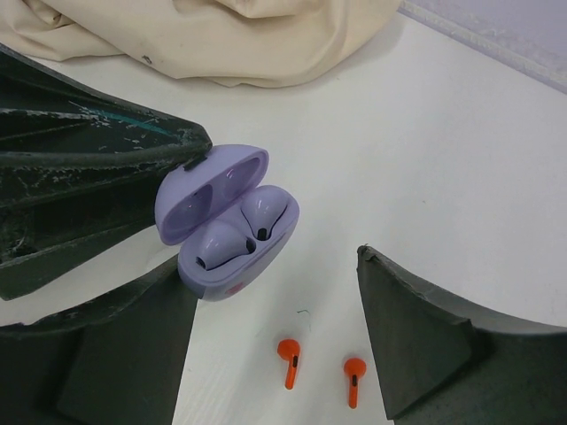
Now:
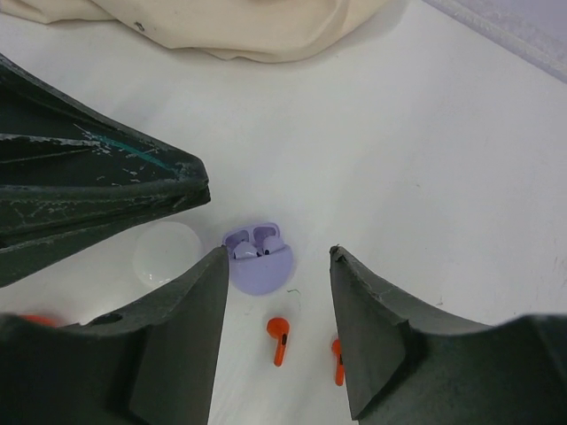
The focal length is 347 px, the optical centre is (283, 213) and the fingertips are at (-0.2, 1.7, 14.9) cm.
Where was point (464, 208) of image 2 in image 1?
[472, 222]
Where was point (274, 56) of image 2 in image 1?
[276, 81]
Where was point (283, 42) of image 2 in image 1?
[285, 68]
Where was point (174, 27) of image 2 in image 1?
[179, 59]
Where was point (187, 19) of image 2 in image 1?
[192, 50]
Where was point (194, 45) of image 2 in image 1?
[199, 74]
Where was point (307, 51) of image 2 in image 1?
[309, 75]
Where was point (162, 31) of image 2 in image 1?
[169, 63]
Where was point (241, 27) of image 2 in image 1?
[244, 55]
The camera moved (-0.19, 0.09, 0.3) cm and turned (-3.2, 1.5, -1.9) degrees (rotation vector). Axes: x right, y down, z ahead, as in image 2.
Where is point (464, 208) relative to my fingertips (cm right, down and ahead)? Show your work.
Same point in image 1: (472, 222)
Lens distortion: small
Without the rotation = (472, 222) rotated by (3.2, -1.5, 1.9) degrees = (460, 209)
Parallax in x = 460 - 464 = -4 px, too small to triangulate
Estimated depth ≈ 32.3 cm
Right of the camera ≈ 17.0 cm
Down from the camera ≈ -0.5 cm
Offset = (right, down, depth) - fingertips = (17.0, -0.5, 32.3) - (-0.2, 1.7, 14.9) = (17.2, -2.2, 17.4) cm
Between the fingers? no
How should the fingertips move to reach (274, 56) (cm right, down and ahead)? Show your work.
Same point in image 1: (276, 81)
Lens distortion: small
Without the rotation = (276, 81) rotated by (3.2, -1.5, 1.9) degrees = (271, 58)
Parallax in x = 271 - 274 = -3 px, too small to triangulate
Estimated depth ≈ 32.4 cm
Right of the camera ≈ -0.9 cm
Down from the camera ≈ -14.8 cm
Offset = (right, down, depth) - fingertips = (-0.9, -14.8, 32.4) - (-0.2, 1.7, 14.9) = (-0.7, -16.5, 17.5) cm
Between the fingers? no
